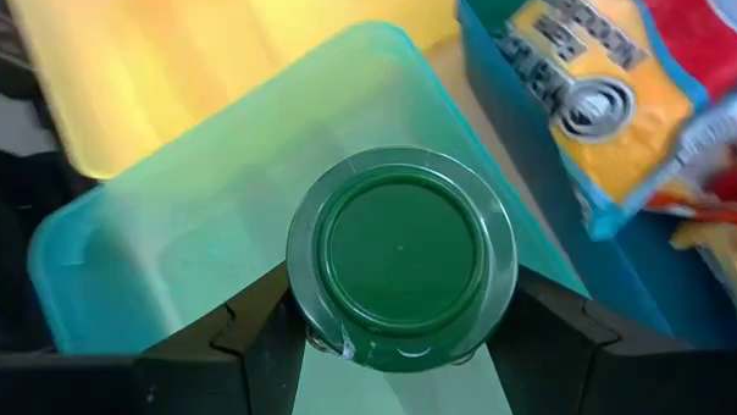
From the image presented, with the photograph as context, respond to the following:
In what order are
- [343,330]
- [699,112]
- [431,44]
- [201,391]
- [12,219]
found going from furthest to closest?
[12,219], [431,44], [699,112], [343,330], [201,391]

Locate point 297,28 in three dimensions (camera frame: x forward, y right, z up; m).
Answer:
(0.252, -0.046, 0.114)

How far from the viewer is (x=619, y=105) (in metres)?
0.13

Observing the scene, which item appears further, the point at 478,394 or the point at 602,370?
the point at 478,394

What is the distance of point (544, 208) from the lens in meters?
0.19

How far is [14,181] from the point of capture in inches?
10.45

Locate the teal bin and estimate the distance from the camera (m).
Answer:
(217,232), 0.233 m

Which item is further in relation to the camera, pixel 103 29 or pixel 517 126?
pixel 103 29

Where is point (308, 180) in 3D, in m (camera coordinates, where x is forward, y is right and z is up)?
(0.229, -0.035, 0.016)

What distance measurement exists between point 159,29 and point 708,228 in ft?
1.09

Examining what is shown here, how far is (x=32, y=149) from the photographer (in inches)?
10.48

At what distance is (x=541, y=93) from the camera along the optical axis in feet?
0.47

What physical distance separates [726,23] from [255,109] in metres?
0.17

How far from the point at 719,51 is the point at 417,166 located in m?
0.11

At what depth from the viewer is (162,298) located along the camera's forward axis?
0.23 meters

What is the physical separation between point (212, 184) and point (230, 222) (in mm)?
27

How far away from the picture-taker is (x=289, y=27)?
0.25m

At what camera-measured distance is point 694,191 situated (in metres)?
0.15
